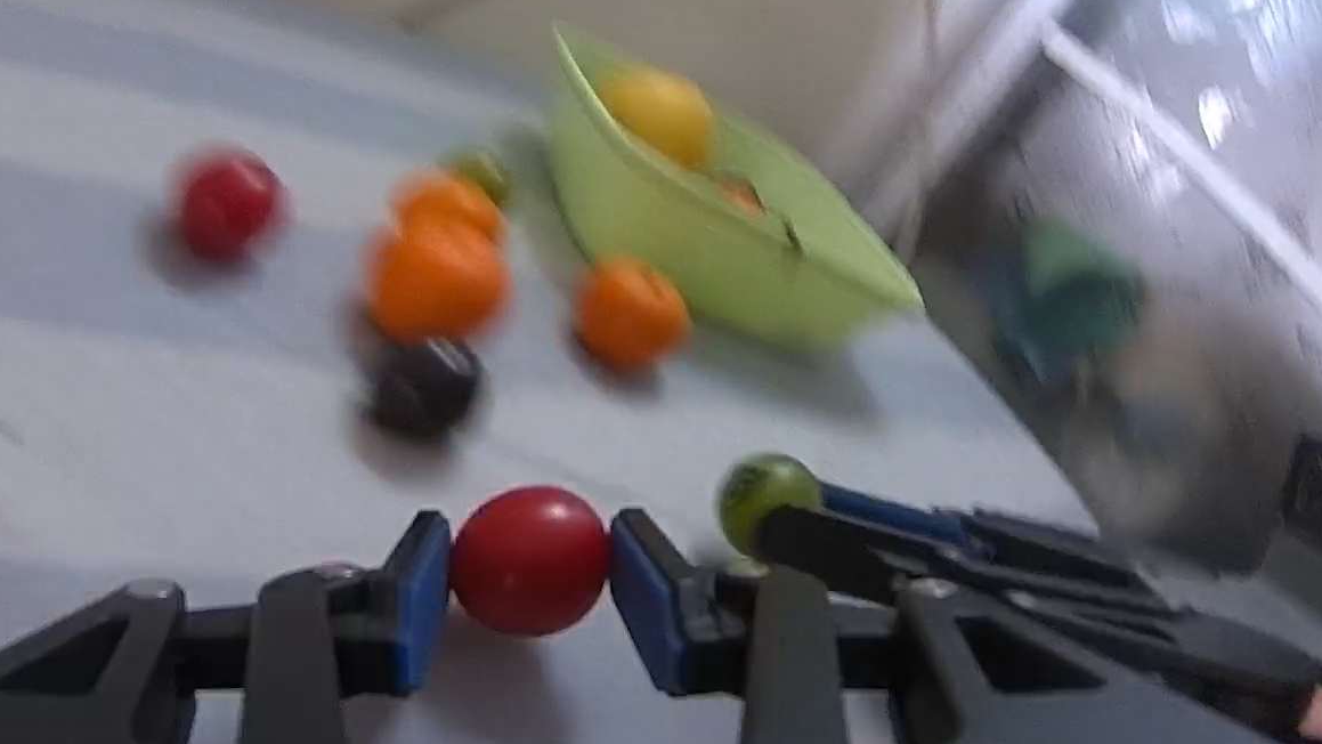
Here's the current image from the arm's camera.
(1) If someone denied that the red tomato near (532,557) is farther from the camera than the orange near (626,309), would they be right or wrong?
1: wrong
2: right
Solution: 2
(2) If the picture were mirrored top-to-bottom, would the red tomato near (532,557) then sit nearer the top edge than the orange near (626,309)?
1: yes
2: no
Solution: 1
(3) Drawing a vertical line through the red tomato near (532,557), how many of the green tomato near (765,485) and the red tomato near (532,557) lie strictly to its right in the picture: none or one?
1: one
2: none
Solution: 1
(4) When pixel columns are numbered from the left, which object has the smaller column index, the green tomato near (765,485) or the red tomato near (532,557)?
1: the green tomato
2: the red tomato
Solution: 2
